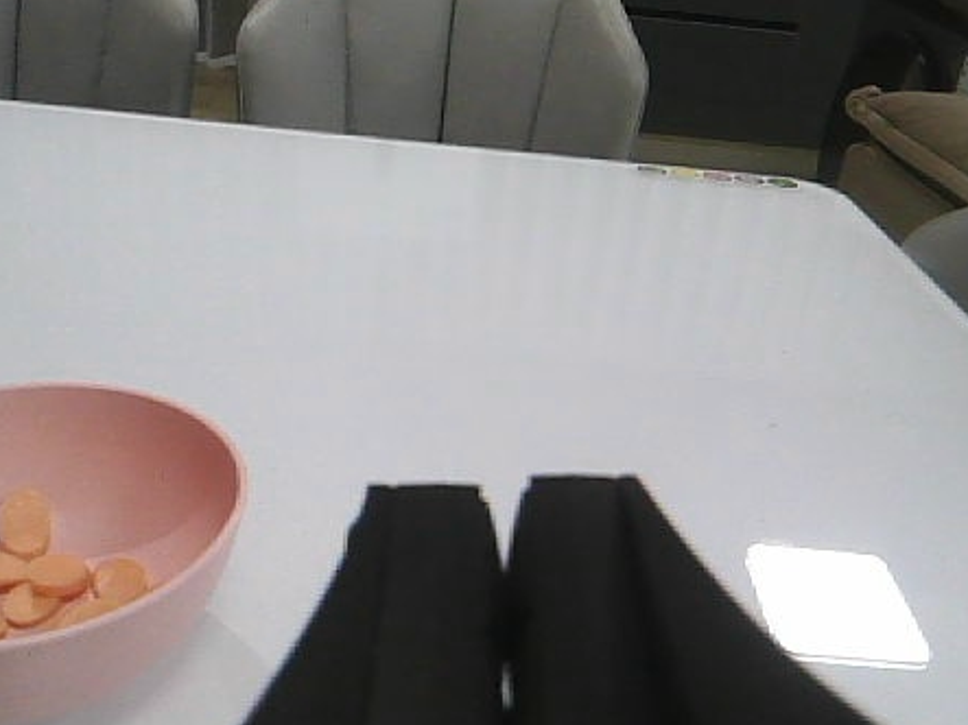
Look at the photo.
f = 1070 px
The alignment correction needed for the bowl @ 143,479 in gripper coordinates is 12.7 centimeters left and 14.0 centimeters down.
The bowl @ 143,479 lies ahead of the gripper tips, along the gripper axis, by 24.3 centimeters.
